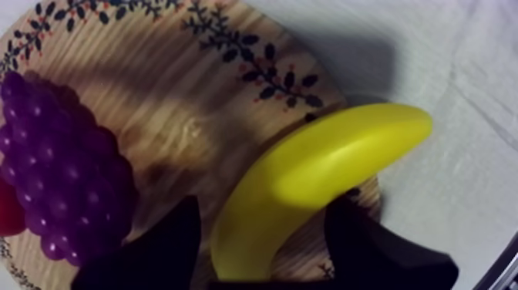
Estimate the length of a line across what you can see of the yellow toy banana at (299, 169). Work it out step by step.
Real span ≈ 3.6 cm
Edges: (276, 144), (329, 202)
Span in the image = √((329 - 276)² + (202 - 144)²) = 79 px
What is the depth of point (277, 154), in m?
0.13
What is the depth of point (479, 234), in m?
0.19
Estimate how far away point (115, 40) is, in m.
0.14
